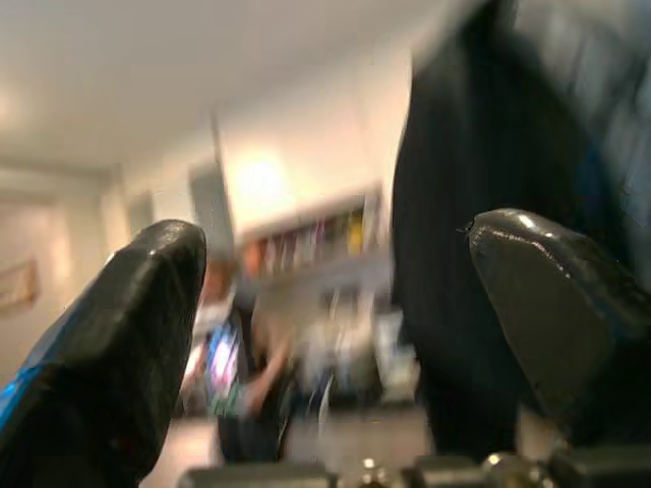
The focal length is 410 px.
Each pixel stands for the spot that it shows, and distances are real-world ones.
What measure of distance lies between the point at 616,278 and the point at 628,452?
0.03 m

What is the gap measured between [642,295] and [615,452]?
0.93 inches

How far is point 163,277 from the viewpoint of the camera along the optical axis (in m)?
0.07

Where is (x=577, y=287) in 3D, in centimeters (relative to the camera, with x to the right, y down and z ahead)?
(4.0, 0.8, 6.6)

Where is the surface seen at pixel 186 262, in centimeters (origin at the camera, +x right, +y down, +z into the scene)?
(-2.7, 0.5, 7.9)

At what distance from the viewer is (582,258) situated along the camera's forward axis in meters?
0.07

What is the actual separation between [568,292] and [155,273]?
69 mm

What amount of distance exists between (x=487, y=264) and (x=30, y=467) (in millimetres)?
88

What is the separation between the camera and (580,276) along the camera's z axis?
6.6cm

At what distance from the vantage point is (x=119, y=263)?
0.07m

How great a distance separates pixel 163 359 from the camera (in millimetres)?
69

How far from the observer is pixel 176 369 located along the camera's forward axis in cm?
7.4

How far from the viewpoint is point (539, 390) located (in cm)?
7.6

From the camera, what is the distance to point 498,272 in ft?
0.29

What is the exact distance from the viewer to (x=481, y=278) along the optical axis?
3.79 inches

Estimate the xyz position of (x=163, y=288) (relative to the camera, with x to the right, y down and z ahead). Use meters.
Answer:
(-0.028, 0.008, 0.070)
